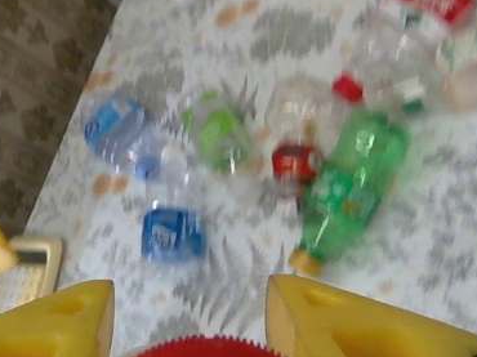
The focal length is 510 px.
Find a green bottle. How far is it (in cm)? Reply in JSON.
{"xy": [343, 199], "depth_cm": 43.3}
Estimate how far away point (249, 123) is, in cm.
61.6
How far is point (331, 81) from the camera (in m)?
0.568
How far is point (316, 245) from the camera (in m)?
0.445
